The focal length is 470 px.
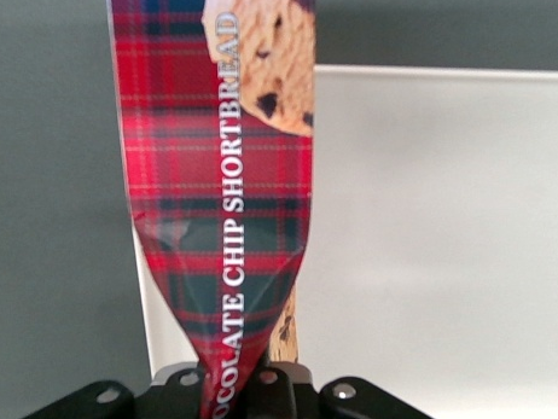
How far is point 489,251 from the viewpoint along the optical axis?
11.37 inches

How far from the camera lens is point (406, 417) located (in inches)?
3.98

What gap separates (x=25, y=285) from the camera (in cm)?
28.9

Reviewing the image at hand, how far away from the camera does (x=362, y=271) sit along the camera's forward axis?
29.2 cm

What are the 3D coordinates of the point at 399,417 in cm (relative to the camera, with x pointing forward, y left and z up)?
(10.1, -2.5, -4.4)

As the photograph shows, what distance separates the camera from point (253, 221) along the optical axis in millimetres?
104

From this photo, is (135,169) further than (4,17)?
No

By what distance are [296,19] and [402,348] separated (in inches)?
10.75

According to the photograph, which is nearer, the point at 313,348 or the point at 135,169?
the point at 135,169

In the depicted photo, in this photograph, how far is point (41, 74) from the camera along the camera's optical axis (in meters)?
0.235

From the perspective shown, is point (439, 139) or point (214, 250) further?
point (439, 139)

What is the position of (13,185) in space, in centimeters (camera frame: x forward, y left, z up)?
(26.3, 15.2, 1.4)

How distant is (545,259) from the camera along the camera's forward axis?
29.3 centimetres

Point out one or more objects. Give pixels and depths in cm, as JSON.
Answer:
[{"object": "red cookie box", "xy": [225, 216], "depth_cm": 10.4}]

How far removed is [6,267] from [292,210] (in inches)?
9.78

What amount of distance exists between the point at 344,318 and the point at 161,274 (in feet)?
0.717

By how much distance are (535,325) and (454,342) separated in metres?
0.053

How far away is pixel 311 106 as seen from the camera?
10.0 cm
